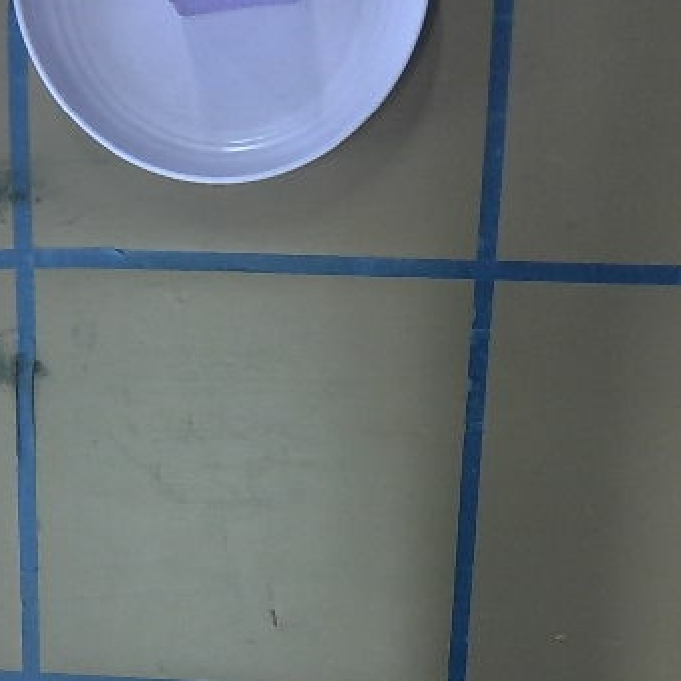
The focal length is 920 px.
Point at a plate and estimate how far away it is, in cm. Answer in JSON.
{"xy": [235, 94], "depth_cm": 46.0}
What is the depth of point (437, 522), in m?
0.50
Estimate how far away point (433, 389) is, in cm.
48.6
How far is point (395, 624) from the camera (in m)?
0.51
